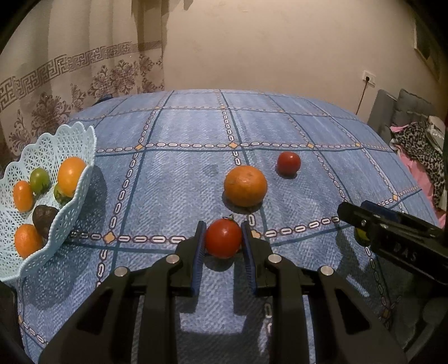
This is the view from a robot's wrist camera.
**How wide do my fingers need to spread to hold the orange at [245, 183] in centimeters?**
3.9

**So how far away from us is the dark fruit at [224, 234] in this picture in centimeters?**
10.5

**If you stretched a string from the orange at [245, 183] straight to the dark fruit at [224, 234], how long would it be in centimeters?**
5.4

